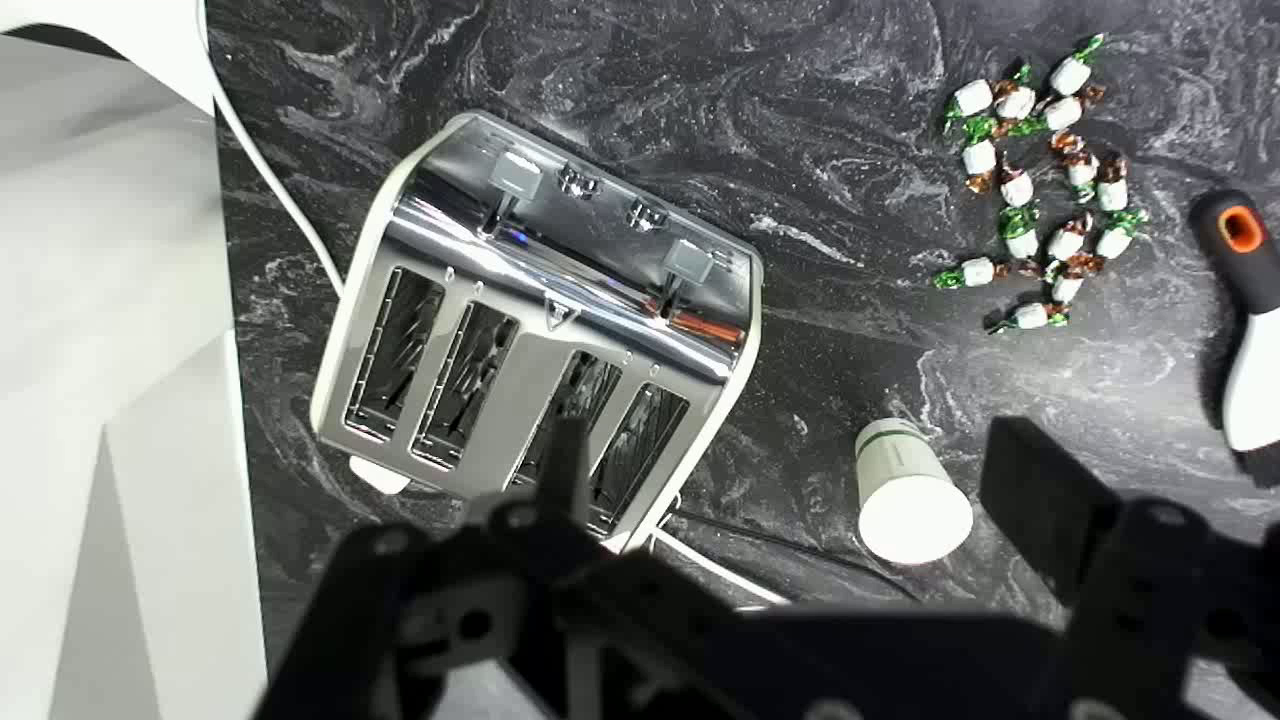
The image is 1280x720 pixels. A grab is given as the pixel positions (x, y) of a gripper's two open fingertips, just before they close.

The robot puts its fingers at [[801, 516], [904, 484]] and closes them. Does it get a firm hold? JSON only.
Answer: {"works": false, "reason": "finger_hits_object"}

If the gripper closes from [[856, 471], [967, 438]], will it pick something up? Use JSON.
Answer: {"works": false, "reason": "finger_hits_object"}

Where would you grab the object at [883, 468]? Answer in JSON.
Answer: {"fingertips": [[852, 513], [958, 479]]}

